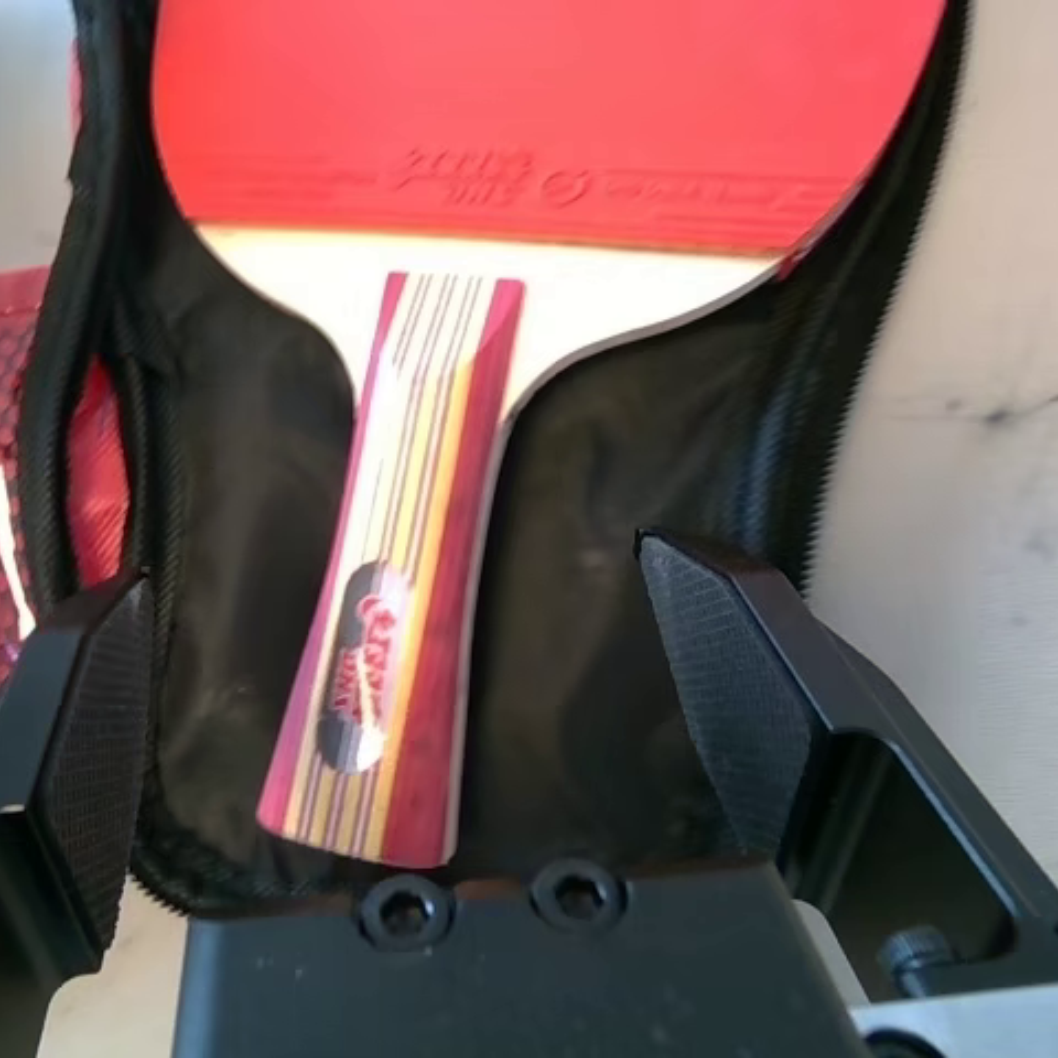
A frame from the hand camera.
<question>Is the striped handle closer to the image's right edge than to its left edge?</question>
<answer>no</answer>
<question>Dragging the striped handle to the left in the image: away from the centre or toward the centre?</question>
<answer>away from the centre</answer>
